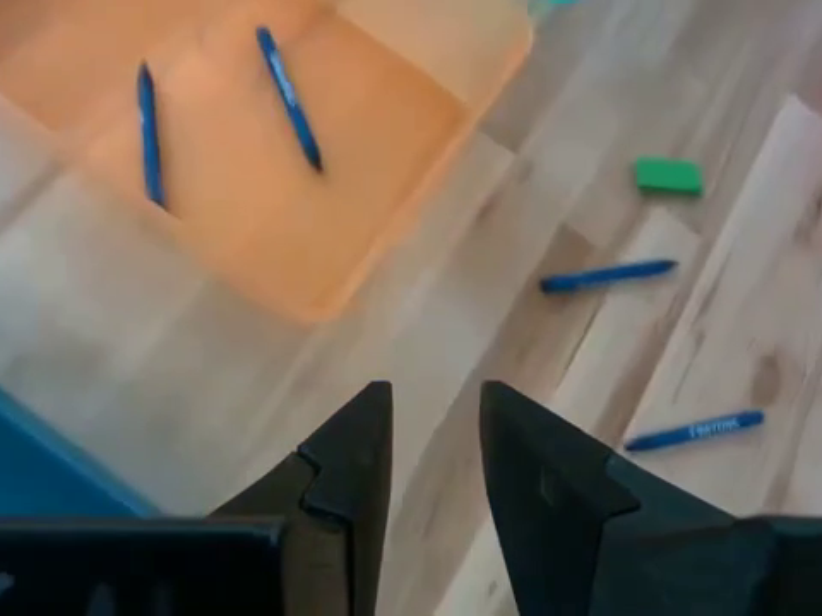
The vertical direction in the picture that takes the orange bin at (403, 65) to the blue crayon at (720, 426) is down.
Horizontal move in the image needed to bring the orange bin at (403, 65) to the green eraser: right.
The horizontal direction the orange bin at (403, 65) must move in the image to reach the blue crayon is right.
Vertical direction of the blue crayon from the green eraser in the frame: down
